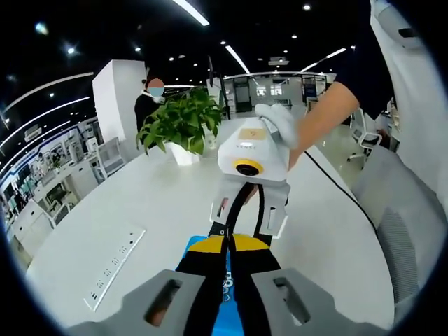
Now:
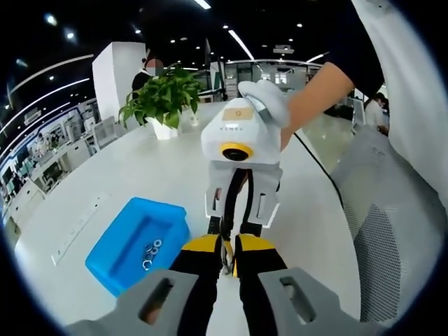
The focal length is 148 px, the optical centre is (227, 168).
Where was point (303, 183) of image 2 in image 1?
[332, 200]
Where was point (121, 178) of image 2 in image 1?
[152, 209]
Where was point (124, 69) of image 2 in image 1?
[125, 88]
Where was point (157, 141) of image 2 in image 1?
[178, 166]
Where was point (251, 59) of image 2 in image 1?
[247, 73]
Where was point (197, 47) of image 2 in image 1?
[195, 65]
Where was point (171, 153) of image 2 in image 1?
[201, 180]
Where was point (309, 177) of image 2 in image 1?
[335, 194]
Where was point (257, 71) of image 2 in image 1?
[253, 84]
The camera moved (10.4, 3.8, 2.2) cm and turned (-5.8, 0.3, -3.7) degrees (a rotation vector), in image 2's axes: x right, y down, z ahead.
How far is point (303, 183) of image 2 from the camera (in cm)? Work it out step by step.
Match in image 1: (332, 200)
Lens distortion: too large to triangulate
Depth ≈ 30.5 cm
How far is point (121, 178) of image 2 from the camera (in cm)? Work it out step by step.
Match in image 1: (152, 209)
Lens distortion: too large to triangulate
Depth ≈ 39.2 cm
